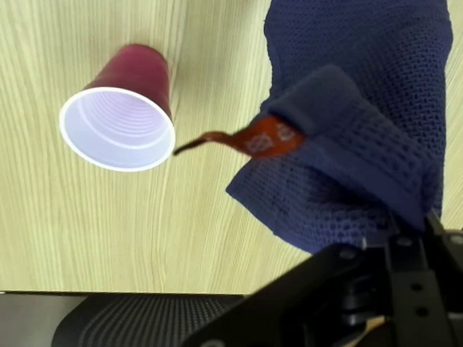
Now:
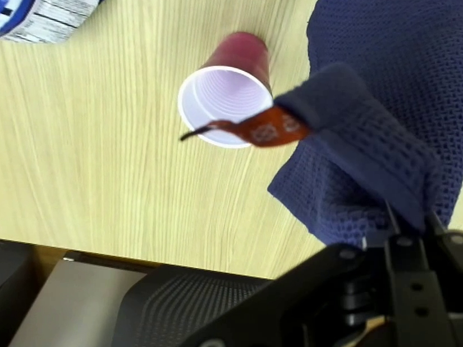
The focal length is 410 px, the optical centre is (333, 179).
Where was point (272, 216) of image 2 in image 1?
[202, 231]
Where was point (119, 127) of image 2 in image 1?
[12, 156]
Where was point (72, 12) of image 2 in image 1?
out of view
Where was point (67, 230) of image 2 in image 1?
out of view
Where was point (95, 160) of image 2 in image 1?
out of view
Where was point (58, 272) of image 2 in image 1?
out of view
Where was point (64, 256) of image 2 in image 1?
out of view
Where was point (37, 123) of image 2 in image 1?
out of view
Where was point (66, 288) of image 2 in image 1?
out of view
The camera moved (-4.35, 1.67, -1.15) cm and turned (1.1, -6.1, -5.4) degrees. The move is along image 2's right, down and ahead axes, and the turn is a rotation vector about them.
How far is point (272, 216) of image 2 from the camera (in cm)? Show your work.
Match in image 1: (202, 231)
Lens distortion: small
Corrected for the turn = (202, 231) rotated by (-1.1, 6.1, 5.4) degrees = (244, 227)
Shift in x = 244 - 272 = -28 px
Pixels from centre = 244 - 333 = -89 px
Depth = (focal length * move right - pixels from centre * move ahead) / shift = (410 * (-4.35) - (-89) * (-1.15)) / (-28) = (-1783.5 - 102.35) / (-28) = -1885.85 / (-28) = 67.4 cm
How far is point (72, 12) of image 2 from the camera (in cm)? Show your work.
Match in image 1: out of view, so can't triangulate
Estimated depth: about 40.2 cm
